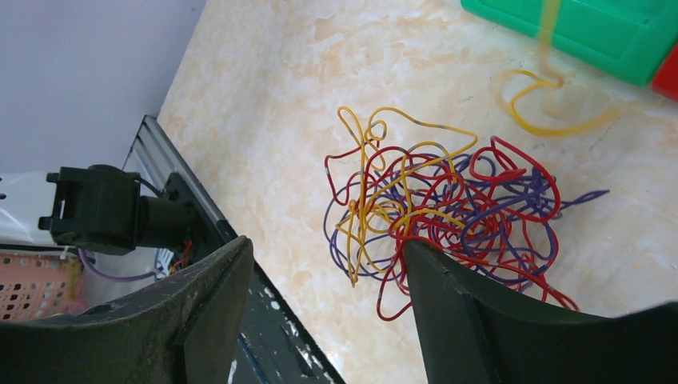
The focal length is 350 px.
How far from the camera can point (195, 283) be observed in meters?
0.09

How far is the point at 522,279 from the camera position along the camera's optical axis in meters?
0.20

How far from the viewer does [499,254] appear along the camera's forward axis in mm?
213

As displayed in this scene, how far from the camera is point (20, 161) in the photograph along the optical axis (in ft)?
1.88

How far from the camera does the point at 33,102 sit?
1.791 feet

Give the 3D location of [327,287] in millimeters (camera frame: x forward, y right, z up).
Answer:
(298, -10, -80)

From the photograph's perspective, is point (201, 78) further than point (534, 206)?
Yes

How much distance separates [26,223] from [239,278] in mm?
326

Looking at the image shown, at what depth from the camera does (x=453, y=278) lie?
0.10 metres

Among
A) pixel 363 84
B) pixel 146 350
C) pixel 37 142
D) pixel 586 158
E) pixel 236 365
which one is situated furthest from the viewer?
pixel 37 142

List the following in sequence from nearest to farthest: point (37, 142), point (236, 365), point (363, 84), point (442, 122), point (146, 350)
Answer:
point (146, 350) → point (442, 122) → point (363, 84) → point (236, 365) → point (37, 142)

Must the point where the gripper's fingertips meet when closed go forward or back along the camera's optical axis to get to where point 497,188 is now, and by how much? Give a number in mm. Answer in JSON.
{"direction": "forward", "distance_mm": 72}

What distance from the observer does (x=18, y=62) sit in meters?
0.51

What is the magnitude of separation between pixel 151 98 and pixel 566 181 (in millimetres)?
678

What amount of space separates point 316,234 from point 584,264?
20.3cm

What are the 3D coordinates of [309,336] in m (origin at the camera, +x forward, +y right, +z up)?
(0.301, -0.026, -0.124)

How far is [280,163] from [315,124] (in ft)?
0.20

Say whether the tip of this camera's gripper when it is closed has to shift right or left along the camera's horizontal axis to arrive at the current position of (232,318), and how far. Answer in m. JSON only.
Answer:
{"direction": "left", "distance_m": 0.032}

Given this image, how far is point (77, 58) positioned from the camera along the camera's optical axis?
21.63 inches

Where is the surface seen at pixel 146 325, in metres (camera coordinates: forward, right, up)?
(0.064, -0.036, -0.024)

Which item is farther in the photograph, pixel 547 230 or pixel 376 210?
pixel 376 210

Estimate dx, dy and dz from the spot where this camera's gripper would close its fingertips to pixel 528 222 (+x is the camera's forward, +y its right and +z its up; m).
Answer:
(0.058, 0.118, 0.004)

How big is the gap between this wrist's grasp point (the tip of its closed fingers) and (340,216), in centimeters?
15.5

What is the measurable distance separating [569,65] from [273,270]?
29.2cm

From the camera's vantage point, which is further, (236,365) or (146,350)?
(236,365)

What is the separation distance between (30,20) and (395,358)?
661 millimetres

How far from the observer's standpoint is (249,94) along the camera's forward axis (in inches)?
17.08
